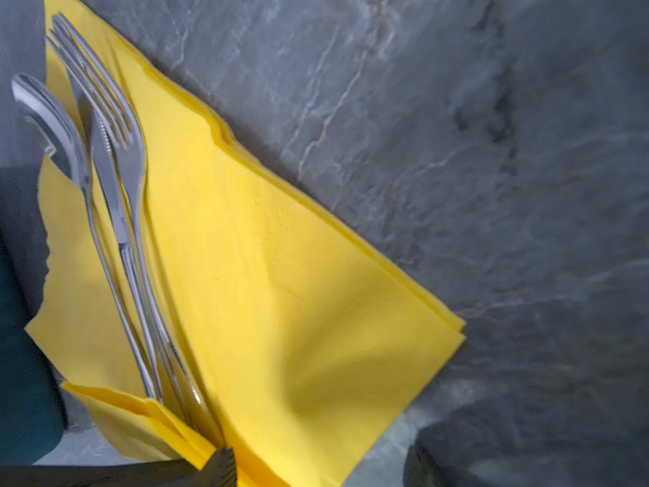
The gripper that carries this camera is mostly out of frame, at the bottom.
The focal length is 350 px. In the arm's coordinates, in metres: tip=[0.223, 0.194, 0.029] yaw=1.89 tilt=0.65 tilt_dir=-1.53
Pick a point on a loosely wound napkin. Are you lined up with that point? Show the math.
Loosely wound napkin: pixel (315, 340)
Where the gripper would land if lowered straight down: (341, 436)
Error right in the picture ~ -0.008 m
Error up in the picture ~ 0.028 m
Picture right, in the arm's axes = (cos(yaw), sin(yaw)) = (cos(1.89), sin(1.89)) = (-0.314, 0.949)
Picture up, in the arm's axes = (-sin(yaw), cos(yaw)) = (-0.949, -0.314)
Move = error right * picture right + error up * picture up = -0.008 * (-0.314, 0.949) + 0.028 * (-0.949, -0.314) = (-0.024, -0.016) m
Target = tip + move = (0.223, 0.194) + (-0.024, -0.016) = (0.199, 0.178) m
Distance to move = sqrt((-0.024)**2 + (-0.016)**2) = 0.029 m
Lined up (within 0.02 m)? 0.029 >= 0.02, so no
